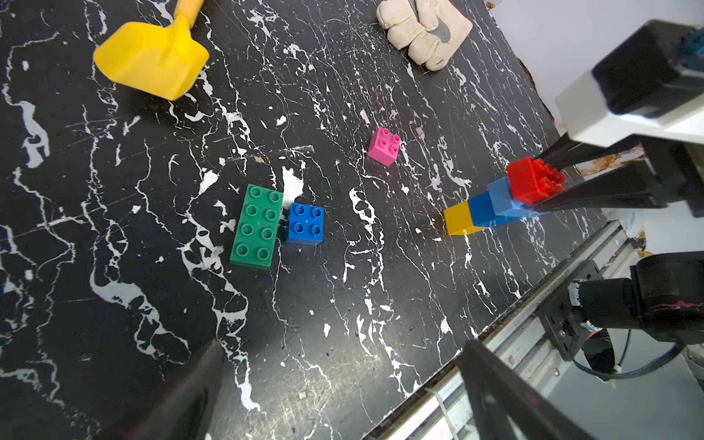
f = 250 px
### how much further does the gripper need to advance to be level with the dark blue brick at x=304, y=224
In centimetres, please.
13.3 centimeters

### How far away from the fingertips is the green brick at x=257, y=226 in centimetres?
13.7 centimeters

### Left of the end effector or right of it, where's the loose pink brick at x=384, y=147?
right

### I need the distance from the fingertips to the partly built spoon. In centimetres, please.
23.2 centimeters

### how far forward along the gripper's axis is the loose pink brick at x=384, y=147 relative to the finger tips
In centimetres, please.
22.8 centimeters

